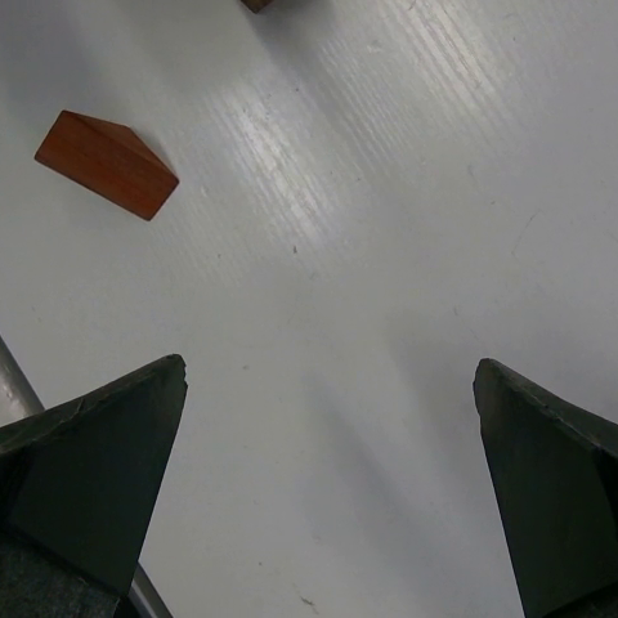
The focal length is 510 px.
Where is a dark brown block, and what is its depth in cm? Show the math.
Position in the image: (94, 151)
Edges: (95, 191), (128, 128)
Apparent span = √((128 - 95)² + (191 - 128)²) = 71 px
True span ≈ 3.6 cm
Distance = focal length × true span / apparent span = 510 × 3.6 / 71 = 25.9 cm
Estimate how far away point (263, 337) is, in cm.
25.9
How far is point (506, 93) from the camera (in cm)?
21.1
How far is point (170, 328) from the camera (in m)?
0.273
